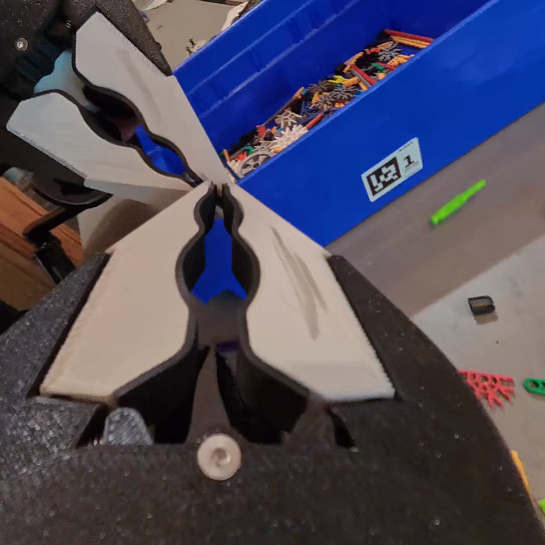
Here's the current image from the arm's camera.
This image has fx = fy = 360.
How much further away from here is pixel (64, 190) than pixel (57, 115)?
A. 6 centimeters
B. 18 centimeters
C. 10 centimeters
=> B
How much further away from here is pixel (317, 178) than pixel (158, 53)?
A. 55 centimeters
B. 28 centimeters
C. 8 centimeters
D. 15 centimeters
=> C
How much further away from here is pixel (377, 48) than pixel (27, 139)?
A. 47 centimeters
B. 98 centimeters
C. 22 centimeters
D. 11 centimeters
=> C
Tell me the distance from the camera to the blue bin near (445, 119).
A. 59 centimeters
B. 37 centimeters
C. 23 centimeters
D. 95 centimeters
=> C
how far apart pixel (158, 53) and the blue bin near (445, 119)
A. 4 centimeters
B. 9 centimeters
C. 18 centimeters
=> C
